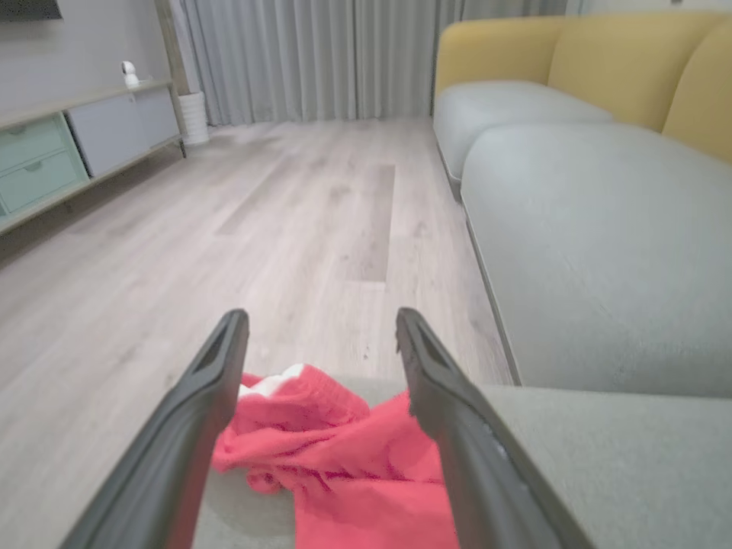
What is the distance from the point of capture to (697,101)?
118.0cm

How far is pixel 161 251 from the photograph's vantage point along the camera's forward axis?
4.578 feet

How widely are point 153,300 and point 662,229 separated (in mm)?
1257

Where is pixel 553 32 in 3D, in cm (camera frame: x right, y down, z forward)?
(104.6, -135.7, 222.3)

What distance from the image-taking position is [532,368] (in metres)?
0.645

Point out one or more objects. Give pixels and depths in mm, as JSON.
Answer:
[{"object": "crumpled red white-trimmed garment", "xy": [327, 446], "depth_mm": 238}]

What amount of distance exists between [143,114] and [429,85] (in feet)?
7.457

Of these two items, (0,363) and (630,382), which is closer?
(630,382)

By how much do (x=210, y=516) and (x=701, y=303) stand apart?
0.607 metres

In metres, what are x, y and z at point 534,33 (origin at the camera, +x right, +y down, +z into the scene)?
(0.945, -1.367, 2.240)

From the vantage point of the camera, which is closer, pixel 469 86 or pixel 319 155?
pixel 469 86

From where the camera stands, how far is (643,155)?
0.966 m

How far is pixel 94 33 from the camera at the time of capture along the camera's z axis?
6.777 feet

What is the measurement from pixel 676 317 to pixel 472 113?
133.0 centimetres

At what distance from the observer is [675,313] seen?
49.4cm

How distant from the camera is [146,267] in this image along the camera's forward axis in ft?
4.249

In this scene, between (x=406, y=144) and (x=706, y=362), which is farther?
(x=406, y=144)

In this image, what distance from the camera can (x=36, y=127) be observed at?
1416 mm
